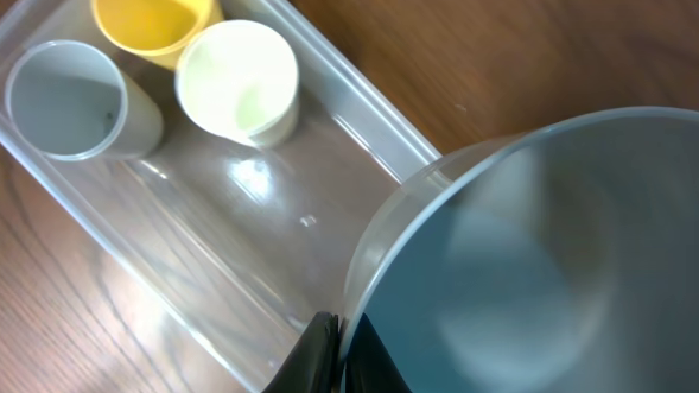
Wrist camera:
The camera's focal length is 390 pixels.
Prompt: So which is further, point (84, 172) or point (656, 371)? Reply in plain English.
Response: Between point (84, 172) and point (656, 371), the greater distance from the camera belongs to point (84, 172).

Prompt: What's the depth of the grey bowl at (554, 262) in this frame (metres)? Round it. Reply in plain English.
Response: In camera coordinates, the grey bowl at (554, 262) has a depth of 0.15 m.

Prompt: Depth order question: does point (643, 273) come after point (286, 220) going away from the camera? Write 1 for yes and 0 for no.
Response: 0

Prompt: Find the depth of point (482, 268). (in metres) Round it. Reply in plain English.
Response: Seen from the camera, point (482, 268) lies at a depth of 0.14 m.

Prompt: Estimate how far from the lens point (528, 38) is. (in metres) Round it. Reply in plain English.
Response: Point (528, 38) appears at a camera distance of 0.34 m.

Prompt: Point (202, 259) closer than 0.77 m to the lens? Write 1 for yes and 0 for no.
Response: 1

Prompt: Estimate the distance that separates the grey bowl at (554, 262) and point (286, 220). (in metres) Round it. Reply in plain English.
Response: The distance separating the grey bowl at (554, 262) and point (286, 220) is roughly 0.23 m.

